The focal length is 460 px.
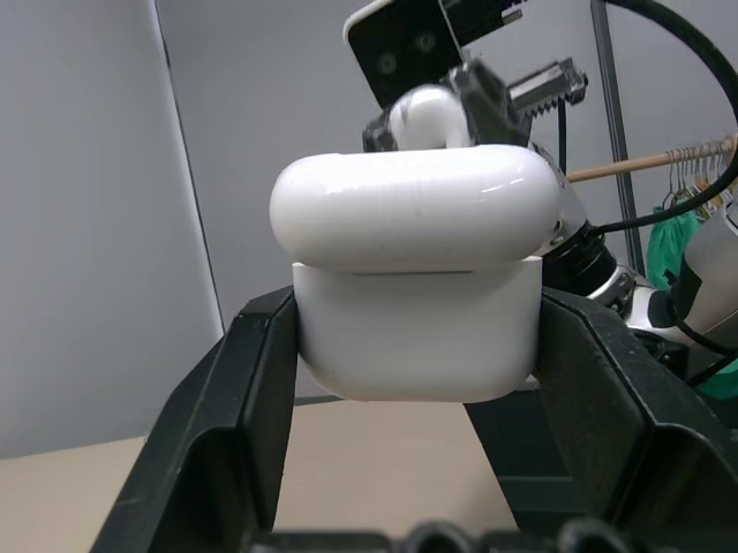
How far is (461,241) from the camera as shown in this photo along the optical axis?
7.6cm

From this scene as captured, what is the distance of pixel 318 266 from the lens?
0.275 ft

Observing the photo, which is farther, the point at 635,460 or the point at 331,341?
the point at 331,341

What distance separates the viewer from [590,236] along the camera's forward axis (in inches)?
11.66

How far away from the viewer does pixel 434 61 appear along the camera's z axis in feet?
0.64

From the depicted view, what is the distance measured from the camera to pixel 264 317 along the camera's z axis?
81 millimetres

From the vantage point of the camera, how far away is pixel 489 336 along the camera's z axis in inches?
3.46

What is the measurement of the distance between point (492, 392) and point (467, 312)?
0.02m

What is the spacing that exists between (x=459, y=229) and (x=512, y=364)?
0.101ft

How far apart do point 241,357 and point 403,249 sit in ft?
0.10

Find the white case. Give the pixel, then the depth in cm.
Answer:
(415, 295), 8.8 cm

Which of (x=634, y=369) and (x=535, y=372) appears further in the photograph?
(x=535, y=372)

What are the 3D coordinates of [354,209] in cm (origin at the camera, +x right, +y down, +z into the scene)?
(-0.3, -1.1, 7.5)

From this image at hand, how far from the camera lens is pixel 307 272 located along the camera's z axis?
0.295 ft

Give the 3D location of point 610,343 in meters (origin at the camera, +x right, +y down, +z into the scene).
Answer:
(0.037, 0.010, 0.069)

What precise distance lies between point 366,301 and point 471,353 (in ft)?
0.07

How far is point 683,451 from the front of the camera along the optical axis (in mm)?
58
